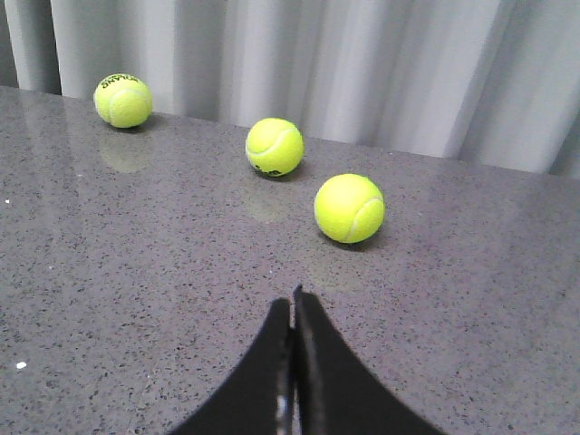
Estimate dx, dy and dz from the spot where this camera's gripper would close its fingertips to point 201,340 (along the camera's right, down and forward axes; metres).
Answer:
(-0.063, 0.061, 0.197)

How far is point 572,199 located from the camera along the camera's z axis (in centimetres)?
58.9

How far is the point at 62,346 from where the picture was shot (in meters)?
0.295

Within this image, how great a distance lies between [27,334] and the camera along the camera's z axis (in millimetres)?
299

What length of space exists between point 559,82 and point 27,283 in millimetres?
648

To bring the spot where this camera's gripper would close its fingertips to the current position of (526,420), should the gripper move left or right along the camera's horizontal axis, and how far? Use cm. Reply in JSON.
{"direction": "right", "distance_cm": 15.4}

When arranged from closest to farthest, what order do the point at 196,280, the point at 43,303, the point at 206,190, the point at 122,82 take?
the point at 43,303 < the point at 196,280 < the point at 206,190 < the point at 122,82

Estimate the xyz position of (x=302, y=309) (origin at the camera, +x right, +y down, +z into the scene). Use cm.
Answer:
(0.4, 2.4, 10.4)

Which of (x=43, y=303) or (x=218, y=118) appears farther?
(x=218, y=118)

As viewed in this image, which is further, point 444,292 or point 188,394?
point 444,292

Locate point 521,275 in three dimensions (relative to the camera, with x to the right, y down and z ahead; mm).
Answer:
(225, 66, 432)

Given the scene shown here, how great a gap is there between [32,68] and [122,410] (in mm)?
553

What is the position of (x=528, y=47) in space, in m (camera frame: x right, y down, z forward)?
(0.316, -0.208, 0.589)

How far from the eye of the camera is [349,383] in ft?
0.244

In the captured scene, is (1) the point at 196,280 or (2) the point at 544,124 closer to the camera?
(1) the point at 196,280

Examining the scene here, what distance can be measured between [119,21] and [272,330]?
626 mm

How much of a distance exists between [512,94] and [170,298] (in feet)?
1.766

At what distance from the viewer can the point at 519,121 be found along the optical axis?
24.99 inches

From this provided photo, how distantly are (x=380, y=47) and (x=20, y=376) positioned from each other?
1.719 feet

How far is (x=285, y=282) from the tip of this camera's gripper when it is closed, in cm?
26.2

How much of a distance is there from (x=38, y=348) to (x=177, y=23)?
1.417 feet

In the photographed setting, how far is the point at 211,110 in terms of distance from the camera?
67.0 cm

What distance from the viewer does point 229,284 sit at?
1.198 ft

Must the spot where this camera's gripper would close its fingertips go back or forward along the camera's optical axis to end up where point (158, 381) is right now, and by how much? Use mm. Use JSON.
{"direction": "forward", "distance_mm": 167}

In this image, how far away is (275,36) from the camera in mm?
585

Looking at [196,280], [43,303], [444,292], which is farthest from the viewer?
[444,292]

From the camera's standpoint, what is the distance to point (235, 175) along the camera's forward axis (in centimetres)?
52.0
